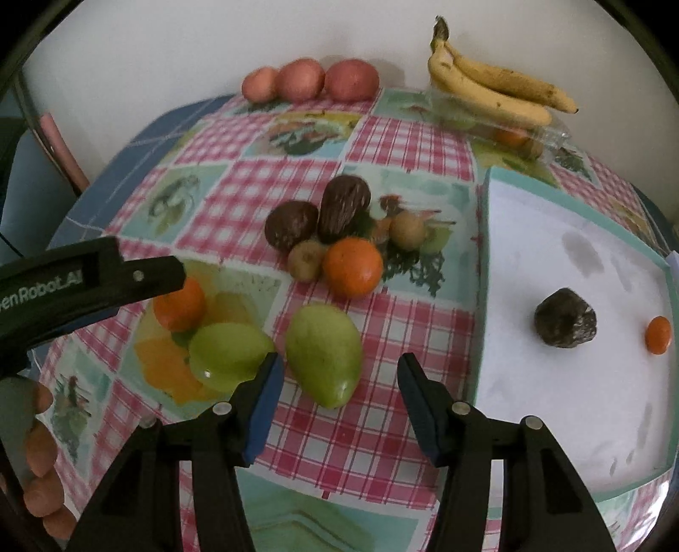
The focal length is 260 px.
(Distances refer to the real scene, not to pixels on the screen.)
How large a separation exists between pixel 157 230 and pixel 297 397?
0.703ft

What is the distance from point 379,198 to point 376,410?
155 millimetres

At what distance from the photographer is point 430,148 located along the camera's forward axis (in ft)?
0.724

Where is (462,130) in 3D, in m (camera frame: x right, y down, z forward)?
(0.146, -0.190, 0.239)

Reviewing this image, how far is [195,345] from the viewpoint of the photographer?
0.398 ft

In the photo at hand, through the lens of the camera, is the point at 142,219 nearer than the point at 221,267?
No

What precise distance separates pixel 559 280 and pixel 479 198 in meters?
0.095

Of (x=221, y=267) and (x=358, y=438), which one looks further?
(x=221, y=267)

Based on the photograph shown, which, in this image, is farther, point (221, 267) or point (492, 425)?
point (221, 267)

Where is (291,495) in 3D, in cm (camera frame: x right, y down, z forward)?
(-2.5, 11.1, 10.9)

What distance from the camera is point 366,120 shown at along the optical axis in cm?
26.1

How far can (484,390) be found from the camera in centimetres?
12.3

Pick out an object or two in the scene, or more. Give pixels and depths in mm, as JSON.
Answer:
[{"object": "worktop", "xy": [382, 446], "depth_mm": 120}, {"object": "green mango", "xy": [325, 353], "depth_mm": 113}]

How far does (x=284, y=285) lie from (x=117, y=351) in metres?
0.159

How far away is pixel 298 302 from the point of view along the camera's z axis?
0.163 metres

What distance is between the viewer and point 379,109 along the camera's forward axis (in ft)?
0.930

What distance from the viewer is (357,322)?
0.154 metres

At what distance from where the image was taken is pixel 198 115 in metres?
0.361
